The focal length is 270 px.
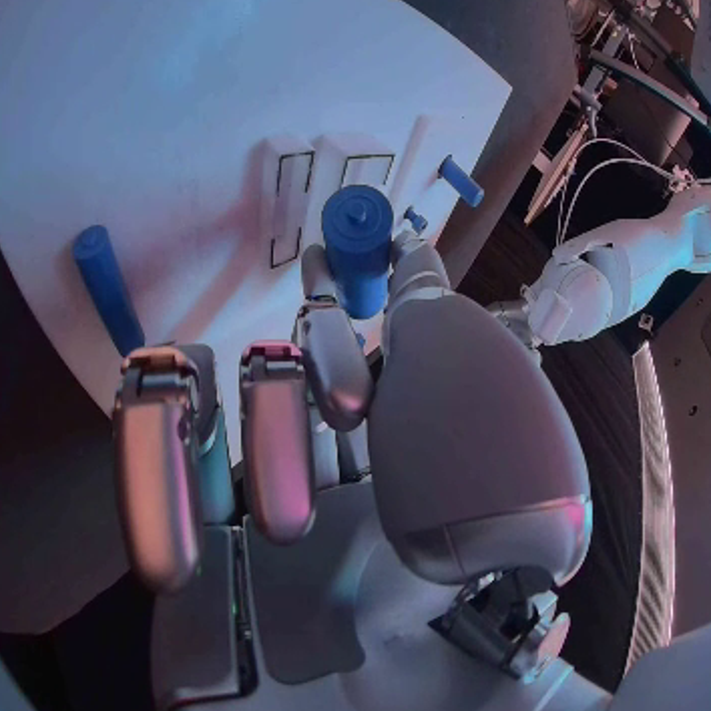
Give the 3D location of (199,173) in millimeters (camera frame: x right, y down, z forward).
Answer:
(-65, -57, 91)

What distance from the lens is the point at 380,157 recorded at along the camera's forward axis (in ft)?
0.430

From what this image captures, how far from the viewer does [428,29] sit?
104 millimetres

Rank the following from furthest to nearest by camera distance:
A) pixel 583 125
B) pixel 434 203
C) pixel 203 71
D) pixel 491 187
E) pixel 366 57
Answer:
pixel 583 125 → pixel 491 187 → pixel 434 203 → pixel 366 57 → pixel 203 71

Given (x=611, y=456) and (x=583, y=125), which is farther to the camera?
(x=611, y=456)

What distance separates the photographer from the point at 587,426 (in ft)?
3.992

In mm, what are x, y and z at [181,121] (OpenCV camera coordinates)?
(-65, -65, 72)

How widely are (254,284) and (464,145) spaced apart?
22.5 centimetres

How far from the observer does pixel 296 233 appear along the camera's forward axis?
13.9 cm

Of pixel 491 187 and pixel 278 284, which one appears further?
pixel 491 187

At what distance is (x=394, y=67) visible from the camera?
0.369 feet

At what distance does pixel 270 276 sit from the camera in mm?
164

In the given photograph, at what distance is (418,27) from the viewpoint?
3.95 inches

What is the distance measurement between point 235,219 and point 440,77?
152 mm

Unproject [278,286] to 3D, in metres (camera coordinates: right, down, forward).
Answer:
(-0.053, -0.037, 0.177)

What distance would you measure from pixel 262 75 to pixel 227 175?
37mm

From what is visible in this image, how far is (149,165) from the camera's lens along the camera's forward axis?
73 mm

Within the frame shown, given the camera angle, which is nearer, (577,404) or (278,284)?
(278,284)

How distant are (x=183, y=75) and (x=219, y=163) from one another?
35 mm

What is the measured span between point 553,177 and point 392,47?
5.192 feet

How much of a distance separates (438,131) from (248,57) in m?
0.161

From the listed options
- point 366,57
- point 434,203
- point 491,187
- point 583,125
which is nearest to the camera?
point 366,57

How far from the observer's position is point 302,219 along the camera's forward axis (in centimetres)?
13.5
